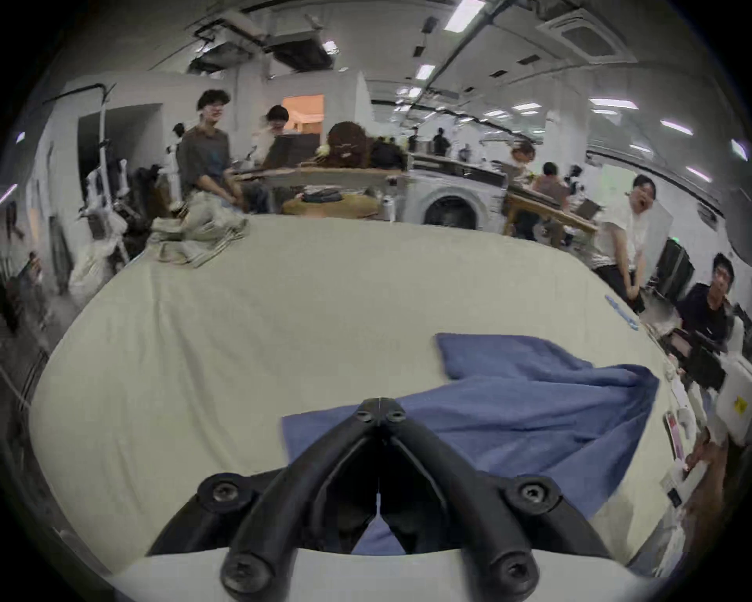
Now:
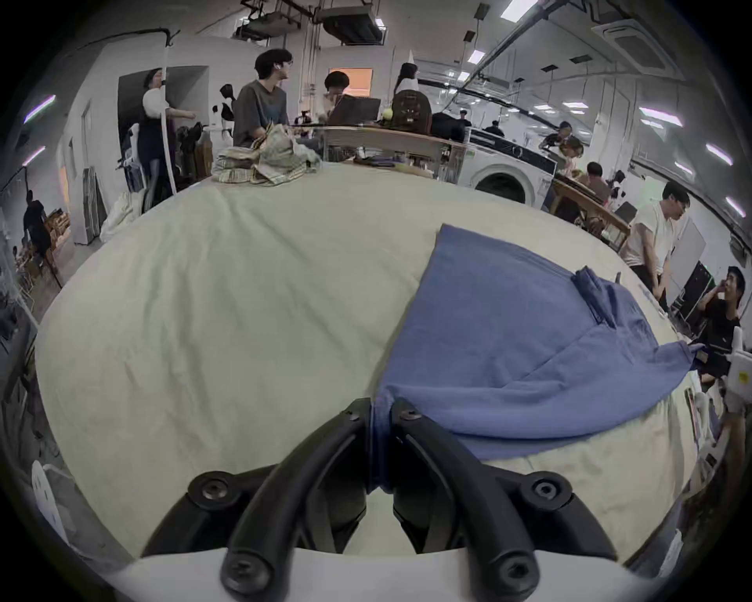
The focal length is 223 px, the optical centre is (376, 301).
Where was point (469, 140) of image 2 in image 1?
[412, 167]
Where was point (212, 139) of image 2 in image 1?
[169, 180]
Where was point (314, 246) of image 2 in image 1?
[215, 367]
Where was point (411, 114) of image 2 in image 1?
[347, 148]
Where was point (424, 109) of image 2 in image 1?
[361, 141]
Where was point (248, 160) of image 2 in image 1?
[176, 234]
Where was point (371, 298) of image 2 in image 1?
[258, 436]
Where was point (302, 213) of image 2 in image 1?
[211, 315]
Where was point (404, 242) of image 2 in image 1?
[302, 348]
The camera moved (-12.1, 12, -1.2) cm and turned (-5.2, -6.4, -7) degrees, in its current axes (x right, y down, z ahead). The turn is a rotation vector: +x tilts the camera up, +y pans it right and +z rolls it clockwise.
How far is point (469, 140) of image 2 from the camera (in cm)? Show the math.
Match in image 1: (412, 167)
Lens distortion: too large to triangulate
Depth by eye ≈ 95.2 cm
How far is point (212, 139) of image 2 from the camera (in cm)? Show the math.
Match in image 1: (169, 180)
Lens distortion: too large to triangulate
Depth by eye ≈ 259.4 cm
